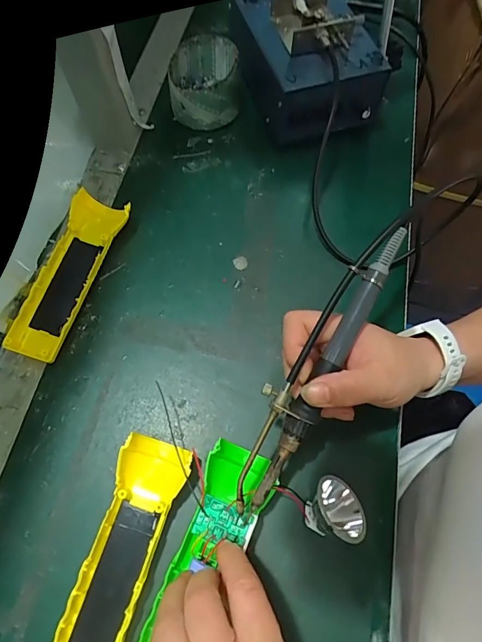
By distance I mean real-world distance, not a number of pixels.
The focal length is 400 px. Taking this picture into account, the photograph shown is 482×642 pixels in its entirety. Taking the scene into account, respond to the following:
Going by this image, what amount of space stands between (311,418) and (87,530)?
0.617ft

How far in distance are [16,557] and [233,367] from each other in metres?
0.209

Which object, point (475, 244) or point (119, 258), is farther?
point (475, 244)

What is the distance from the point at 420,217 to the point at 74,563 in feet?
2.280

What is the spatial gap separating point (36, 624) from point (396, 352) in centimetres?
30.7

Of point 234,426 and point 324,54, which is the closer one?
point 234,426

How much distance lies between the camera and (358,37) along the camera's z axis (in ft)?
1.291

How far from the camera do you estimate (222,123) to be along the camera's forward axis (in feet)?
1.448

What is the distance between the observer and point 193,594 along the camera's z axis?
0.203 metres

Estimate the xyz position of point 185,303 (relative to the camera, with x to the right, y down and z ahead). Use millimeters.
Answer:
(-51, -16, 362)

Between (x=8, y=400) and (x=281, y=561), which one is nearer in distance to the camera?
(x=281, y=561)

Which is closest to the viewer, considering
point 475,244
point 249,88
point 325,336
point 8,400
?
point 325,336

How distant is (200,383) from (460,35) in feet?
1.541

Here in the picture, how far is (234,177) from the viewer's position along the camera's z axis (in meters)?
0.418

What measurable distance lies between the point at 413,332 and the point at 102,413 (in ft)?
0.831

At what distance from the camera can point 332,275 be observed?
37.0 cm

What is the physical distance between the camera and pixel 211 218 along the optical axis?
399 mm

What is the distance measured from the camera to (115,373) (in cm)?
33.8

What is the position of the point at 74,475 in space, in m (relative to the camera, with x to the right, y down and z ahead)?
(-0.129, 0.119, 0.306)

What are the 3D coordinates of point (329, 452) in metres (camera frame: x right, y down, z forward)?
(0.070, 0.103, 0.312)

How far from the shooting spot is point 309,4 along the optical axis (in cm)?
40.7

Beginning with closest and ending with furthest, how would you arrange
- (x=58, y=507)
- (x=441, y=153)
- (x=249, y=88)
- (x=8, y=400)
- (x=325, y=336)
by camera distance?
1. (x=325, y=336)
2. (x=58, y=507)
3. (x=8, y=400)
4. (x=249, y=88)
5. (x=441, y=153)

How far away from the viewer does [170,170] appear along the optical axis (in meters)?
0.424
